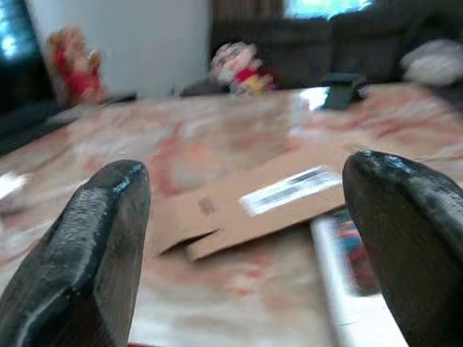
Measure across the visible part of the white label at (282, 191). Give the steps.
Actual size: about 10.2 cm
Endpoints: (244, 206), (333, 173)
Size in pixels = sqrt((333 - 244)^2 + (206 - 173)^2) = 95 px
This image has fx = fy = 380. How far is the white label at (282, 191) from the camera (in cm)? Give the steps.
Depth = focal length * actual size / size in pixels = 380 * 10.2 / 95 = 40.8 cm
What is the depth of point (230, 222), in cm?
36.0
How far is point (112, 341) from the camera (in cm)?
6.7
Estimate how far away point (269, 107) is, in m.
0.85
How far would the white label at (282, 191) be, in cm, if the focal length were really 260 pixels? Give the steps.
Depth = focal length * actual size / size in pixels = 260 * 10.2 / 95 = 27.9 cm
